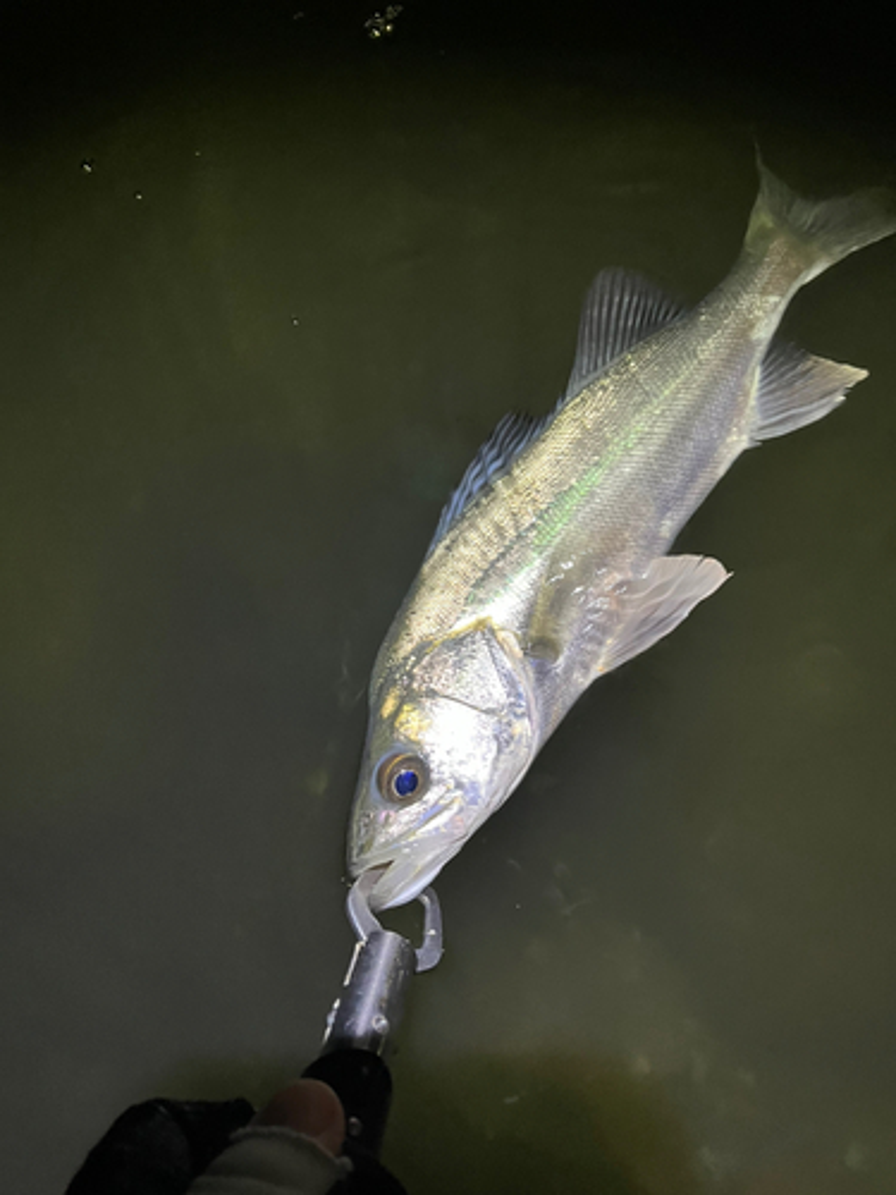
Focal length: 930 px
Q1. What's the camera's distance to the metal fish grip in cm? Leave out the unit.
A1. 36.7

